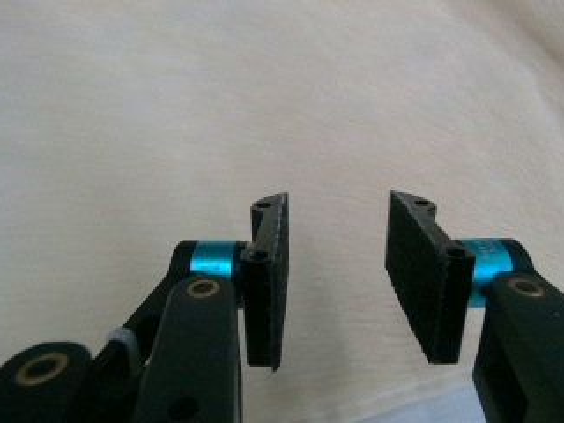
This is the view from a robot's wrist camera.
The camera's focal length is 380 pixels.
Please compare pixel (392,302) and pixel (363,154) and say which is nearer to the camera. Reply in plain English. The nearer one is pixel (392,302).
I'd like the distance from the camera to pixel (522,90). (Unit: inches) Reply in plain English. About 7.9 in from the camera.
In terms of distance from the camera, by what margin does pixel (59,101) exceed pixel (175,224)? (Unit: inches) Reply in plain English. The gap is 1.1 in.
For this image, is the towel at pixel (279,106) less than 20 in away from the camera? Yes
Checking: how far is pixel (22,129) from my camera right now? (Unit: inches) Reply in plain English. 7.1 in.
